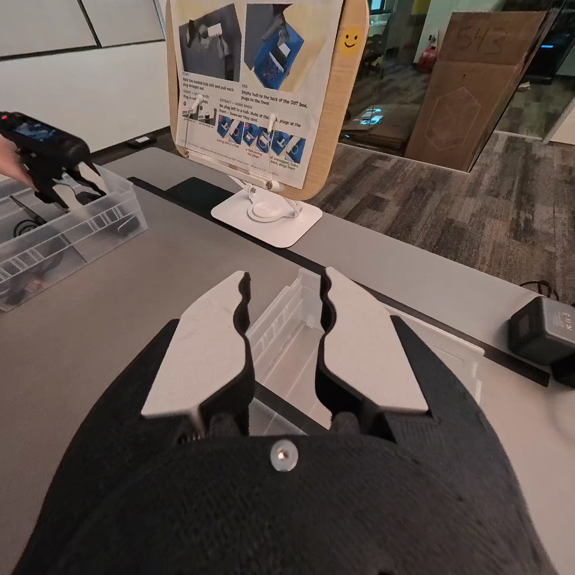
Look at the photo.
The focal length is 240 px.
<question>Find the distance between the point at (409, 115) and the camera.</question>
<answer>The depth is 2.662 metres.</answer>
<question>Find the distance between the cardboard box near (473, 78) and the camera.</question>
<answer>The depth is 1.777 metres.</answer>
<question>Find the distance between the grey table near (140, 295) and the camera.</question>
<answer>The depth is 0.411 metres.</answer>
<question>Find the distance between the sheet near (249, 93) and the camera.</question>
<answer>The depth is 0.351 metres.</answer>
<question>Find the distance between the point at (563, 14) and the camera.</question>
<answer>The depth is 3.572 metres.</answer>
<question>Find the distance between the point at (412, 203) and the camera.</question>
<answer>The depth is 1.868 metres.</answer>
